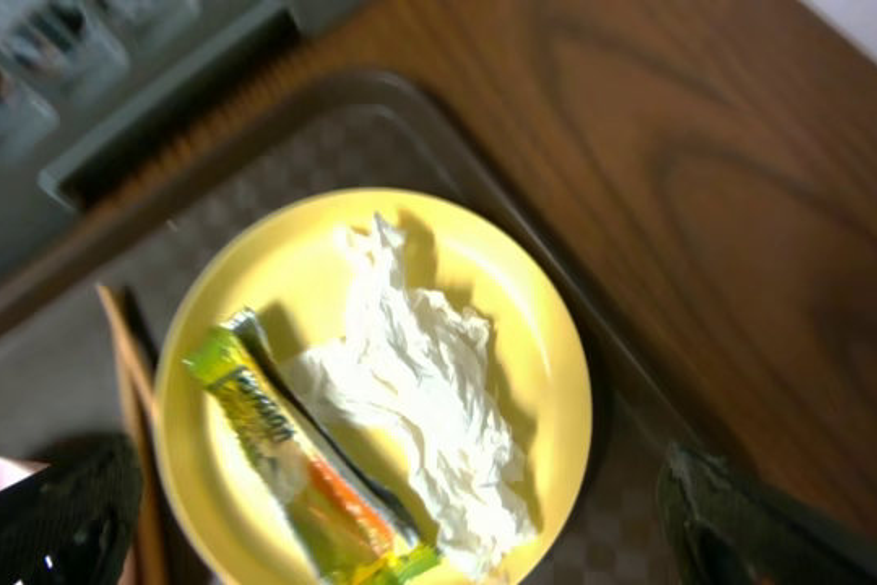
Q1. Lining up with the brown tray at <359, 132> — what's the left/right and up/down move for the gripper?
A1. Left: 0.7 in; up: 1.3 in

Q2. Can you tell me the distance from the gripper's fingers to the white tissue at <392, 379>?
A2. 5.2 in

Q3. From the gripper's perspective, how far above or below its aim is the green-and-yellow wrapper at <353, 525>?
A3. Down: 4.5 in

Q4. How far is it, along the gripper's heading, from the fingertips to the green-and-yellow wrapper at <353, 525>?
A4. 3.6 in

Q5. how far left-right is the green-and-yellow wrapper at <353, 525> relative to the hand
A5. Left: 0.7 in

